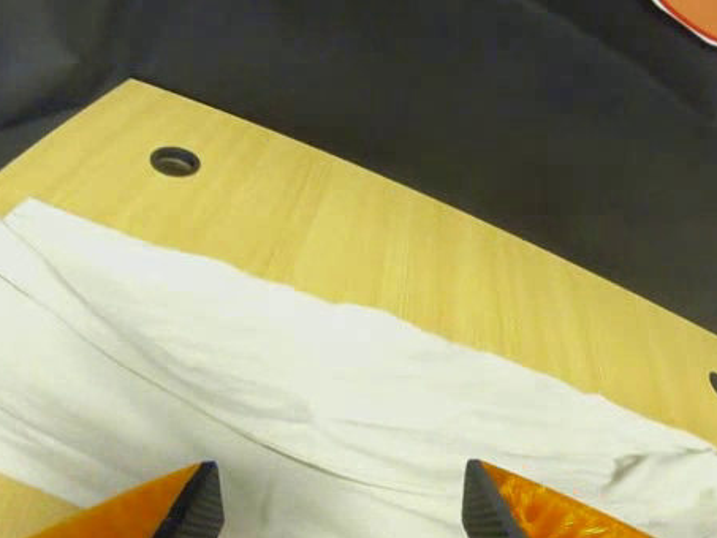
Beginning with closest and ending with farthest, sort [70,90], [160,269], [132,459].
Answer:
[132,459] < [160,269] < [70,90]

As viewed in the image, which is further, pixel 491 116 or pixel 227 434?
pixel 491 116

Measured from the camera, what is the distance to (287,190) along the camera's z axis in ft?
1.76

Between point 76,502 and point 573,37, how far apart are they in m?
0.60

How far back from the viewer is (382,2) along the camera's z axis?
0.45m

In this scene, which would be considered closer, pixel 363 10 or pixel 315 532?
pixel 315 532

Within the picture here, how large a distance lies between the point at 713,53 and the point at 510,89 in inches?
9.35

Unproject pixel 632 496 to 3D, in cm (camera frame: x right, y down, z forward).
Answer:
(24.8, 23.3, 36.6)

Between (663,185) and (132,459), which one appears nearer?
(132,459)

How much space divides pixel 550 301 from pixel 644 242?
0.618 feet

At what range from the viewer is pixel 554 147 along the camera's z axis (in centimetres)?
54.6

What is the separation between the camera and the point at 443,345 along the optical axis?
0.46 metres

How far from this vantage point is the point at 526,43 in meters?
0.45

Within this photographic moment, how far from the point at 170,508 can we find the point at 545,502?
0.319 ft

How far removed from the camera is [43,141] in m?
0.43

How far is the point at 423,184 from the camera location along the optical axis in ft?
2.08

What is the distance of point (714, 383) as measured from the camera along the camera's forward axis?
633 millimetres

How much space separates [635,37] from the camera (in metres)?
0.40

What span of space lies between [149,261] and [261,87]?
0.971 feet

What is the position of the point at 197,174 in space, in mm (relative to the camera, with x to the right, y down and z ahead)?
(-166, -110, 494)

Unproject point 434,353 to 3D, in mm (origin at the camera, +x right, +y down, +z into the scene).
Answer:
(69, 87, 447)

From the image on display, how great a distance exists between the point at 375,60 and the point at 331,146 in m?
0.14

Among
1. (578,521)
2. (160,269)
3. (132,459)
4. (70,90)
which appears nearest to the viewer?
(578,521)
